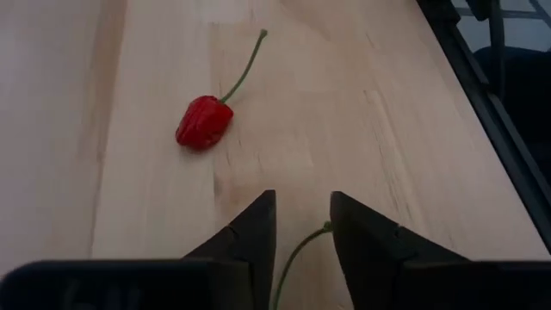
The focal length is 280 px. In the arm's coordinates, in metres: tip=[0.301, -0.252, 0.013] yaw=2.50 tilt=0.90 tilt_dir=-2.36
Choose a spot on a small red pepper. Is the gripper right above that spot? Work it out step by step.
Small red pepper: at (204, 125)
Where the gripper would land: (295, 217)
Gap right in the picture ≈ -0.043 m
Gap up in the picture ≈ 0.038 m
Picture right, in the arm's axes = (cos(yaw), sin(yaw)) = (cos(2.50), sin(2.50)) = (-0.801, 0.598)
Picture up, in the arm's axes = (-sin(yaw), cos(yaw)) = (-0.598, -0.801)
Move = gap right · picture right + gap up · picture up = -0.043 · (-0.801, 0.598) + 0.038 · (-0.598, -0.801) = (0.012, -0.056) m
New position = tip + move = (0.301, -0.252) + (0.012, -0.056) = (0.313, -0.308) m
Distance to move = √(0.012² + (-0.056)²) = 0.057 m
Lined up (within 0.02 m)? 0.057 ≥ 0.02, so no
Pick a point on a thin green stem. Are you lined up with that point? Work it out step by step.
Thin green stem: at (291, 259)
Where the gripper would land: (295, 217)
Gap right in the picture ≈ -0.002 m
Gap up in the picture ≈ -0.018 m
Picture right, in the arm's axes = (cos(yaw), sin(yaw)) = (cos(2.50), sin(2.50)) = (-0.801, 0.598)
Picture up, in the arm's axes = (-sin(yaw), cos(yaw)) = (-0.598, -0.801)
Move = gap right · picture right + gap up · picture up = -0.002 · (-0.801, 0.598) + (-0.018) · (-0.598, -0.801) = (0.012, 0.013) m
New position = tip + move = (0.301, -0.252) + (0.012, 0.013) = (0.313, -0.239) m
Distance to move = √(0.012² + 0.013²) = 0.018 m
Lined up (within 0.02 m)? 0.018 < 0.02, so yes
